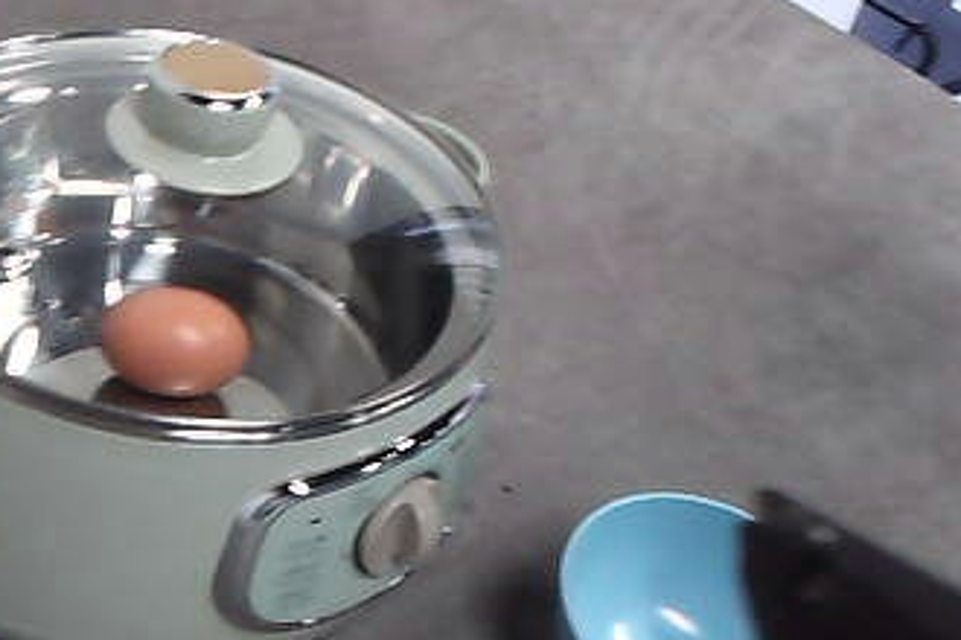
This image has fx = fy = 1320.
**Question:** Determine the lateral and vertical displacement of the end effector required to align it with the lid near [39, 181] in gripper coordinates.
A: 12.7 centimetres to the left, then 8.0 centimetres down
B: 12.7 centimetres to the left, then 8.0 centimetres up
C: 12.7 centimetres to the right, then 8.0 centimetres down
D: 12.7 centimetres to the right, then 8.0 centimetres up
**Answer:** A

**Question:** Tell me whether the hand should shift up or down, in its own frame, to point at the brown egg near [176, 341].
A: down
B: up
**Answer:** A

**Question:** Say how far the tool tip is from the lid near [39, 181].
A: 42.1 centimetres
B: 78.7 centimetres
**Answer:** A

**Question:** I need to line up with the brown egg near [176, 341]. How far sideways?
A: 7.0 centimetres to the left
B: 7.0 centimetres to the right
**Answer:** A

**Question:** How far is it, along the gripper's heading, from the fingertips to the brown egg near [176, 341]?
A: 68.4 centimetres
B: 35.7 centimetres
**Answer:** B

